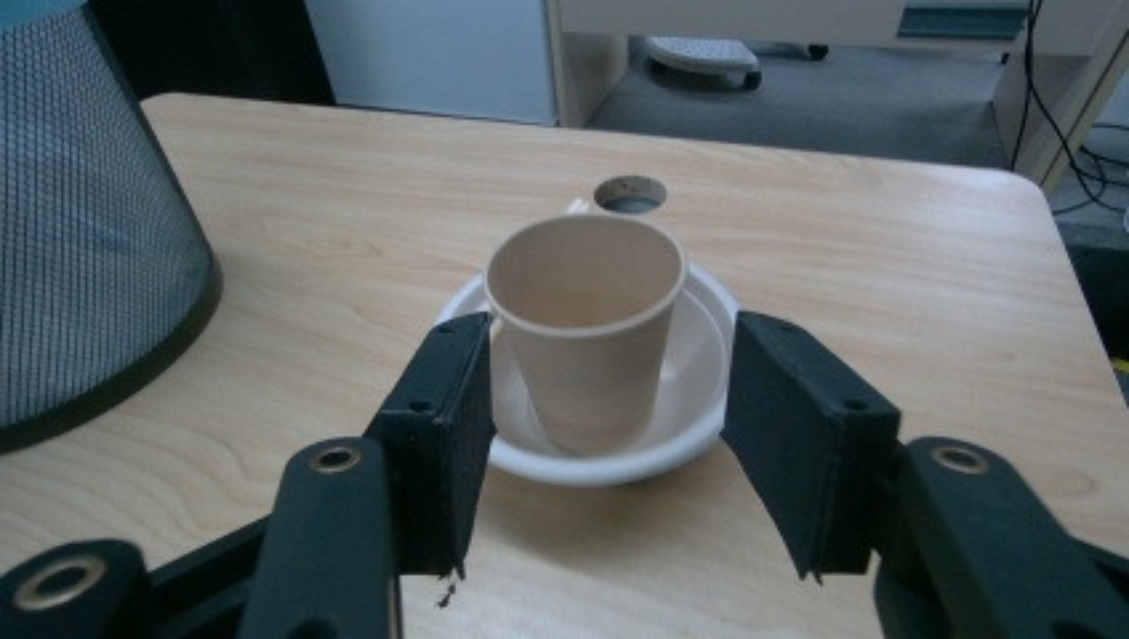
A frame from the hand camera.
> position of the cup wrt camera, x forward, y left, z up, units cm?
(24.1, -1.1, 2.0)
